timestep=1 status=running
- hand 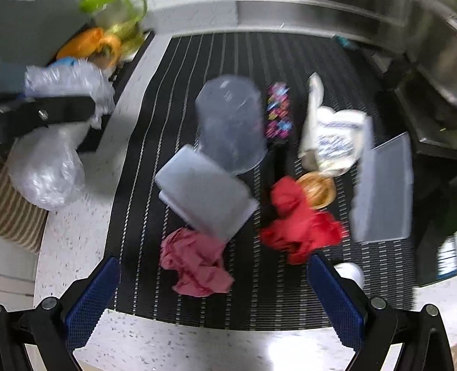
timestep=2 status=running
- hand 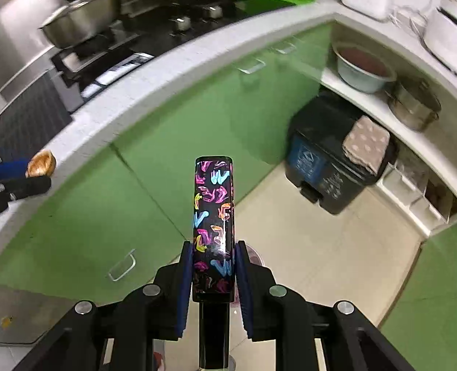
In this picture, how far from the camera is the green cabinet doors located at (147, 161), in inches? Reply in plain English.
16.9 in or so.

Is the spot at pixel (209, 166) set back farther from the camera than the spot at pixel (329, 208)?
no

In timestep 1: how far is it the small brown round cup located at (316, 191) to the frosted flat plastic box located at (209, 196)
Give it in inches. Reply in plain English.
About 3.6 in apart.

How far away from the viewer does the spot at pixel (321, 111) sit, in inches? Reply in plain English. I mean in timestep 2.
33.2 in from the camera.

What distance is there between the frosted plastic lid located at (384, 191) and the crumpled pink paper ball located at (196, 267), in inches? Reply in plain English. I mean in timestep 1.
6.9 in

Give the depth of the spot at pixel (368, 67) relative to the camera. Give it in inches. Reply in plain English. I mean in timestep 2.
It's roughly 30.5 in from the lens.

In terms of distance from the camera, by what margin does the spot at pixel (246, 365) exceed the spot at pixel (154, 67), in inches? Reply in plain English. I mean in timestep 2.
The spot at pixel (246, 365) is farther by 13.6 in.

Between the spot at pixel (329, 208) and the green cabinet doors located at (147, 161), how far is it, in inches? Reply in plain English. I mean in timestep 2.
My estimate is 34.3 in.

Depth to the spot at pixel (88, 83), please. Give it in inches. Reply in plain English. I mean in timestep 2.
Around 13.8 in.

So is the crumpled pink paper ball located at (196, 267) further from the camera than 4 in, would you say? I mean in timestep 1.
yes

